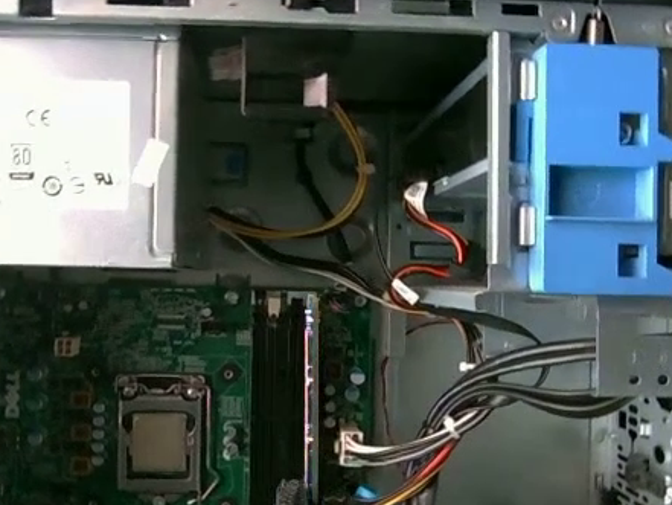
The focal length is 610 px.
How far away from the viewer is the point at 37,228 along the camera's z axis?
7.55 inches

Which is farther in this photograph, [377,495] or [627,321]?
[377,495]

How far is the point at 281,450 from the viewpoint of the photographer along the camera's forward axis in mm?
331

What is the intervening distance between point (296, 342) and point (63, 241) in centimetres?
16.5

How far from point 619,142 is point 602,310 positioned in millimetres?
55

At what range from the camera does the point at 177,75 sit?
0.200 metres

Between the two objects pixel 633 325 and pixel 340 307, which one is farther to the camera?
pixel 340 307

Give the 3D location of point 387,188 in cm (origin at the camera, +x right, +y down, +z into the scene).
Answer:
(2.9, -3.7, 35.9)

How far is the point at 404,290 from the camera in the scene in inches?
10.76

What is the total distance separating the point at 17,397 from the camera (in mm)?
320

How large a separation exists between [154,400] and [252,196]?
0.129m

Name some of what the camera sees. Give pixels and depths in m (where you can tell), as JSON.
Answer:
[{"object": "ram", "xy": [313, 403]}, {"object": "silver processor socket", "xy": [160, 444], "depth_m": 0.324}]

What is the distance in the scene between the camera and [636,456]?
13.74 inches

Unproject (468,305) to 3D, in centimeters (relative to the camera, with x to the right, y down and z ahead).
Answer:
(4.8, 1.9, 22.4)

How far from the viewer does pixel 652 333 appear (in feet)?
0.694

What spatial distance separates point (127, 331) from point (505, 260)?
8.58 inches

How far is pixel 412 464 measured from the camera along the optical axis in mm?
301

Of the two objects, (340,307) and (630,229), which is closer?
(630,229)
